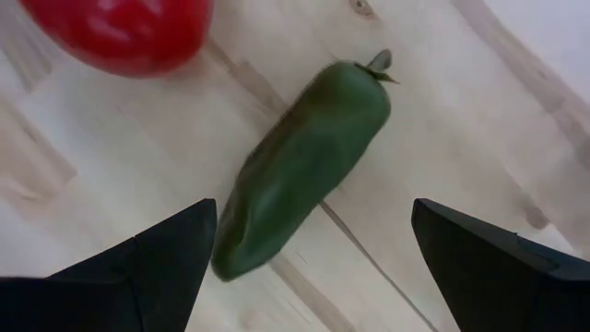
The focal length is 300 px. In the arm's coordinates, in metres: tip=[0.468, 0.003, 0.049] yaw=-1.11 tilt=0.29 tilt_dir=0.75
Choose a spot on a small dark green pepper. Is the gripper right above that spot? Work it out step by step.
Small dark green pepper: at (300, 166)
Where the gripper would land: (321, 202)
Gap right in the image ≈ -0.010 m
Gap up in the image ≈ 0.016 m
Image right, in the arm's axes = (cos(yaw), sin(yaw)) = (cos(-1.11), sin(-1.11)) = (0.445, -0.896)
Image up, in the arm's axes = (-sin(yaw), cos(yaw)) = (0.896, 0.445)
Move = gap right * image right + gap up * image up = -0.010 * (0.445, -0.896) + 0.016 * (0.896, 0.445) = (0.010, 0.016) m
Target = tip + move = (0.468, 0.003) + (0.010, 0.016) = (0.478, 0.019) m
Distance to move = sqrt(0.010^2 + 0.016^2) = 0.019 m
Lined up (within 0.02 m)? 0.019 < 0.02, so yes
